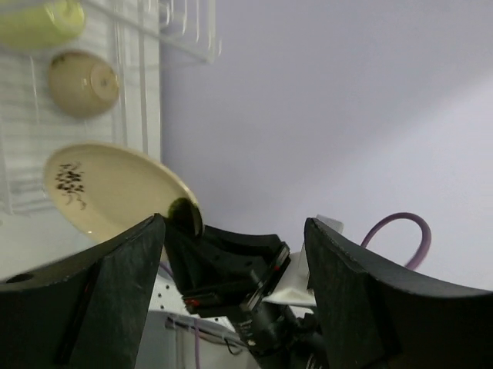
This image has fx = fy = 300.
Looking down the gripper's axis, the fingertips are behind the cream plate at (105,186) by 0.10 meters.
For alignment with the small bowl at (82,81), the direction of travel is left.
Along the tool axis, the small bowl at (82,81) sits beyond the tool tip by 0.34 meters.
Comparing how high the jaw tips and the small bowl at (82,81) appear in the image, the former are lower.
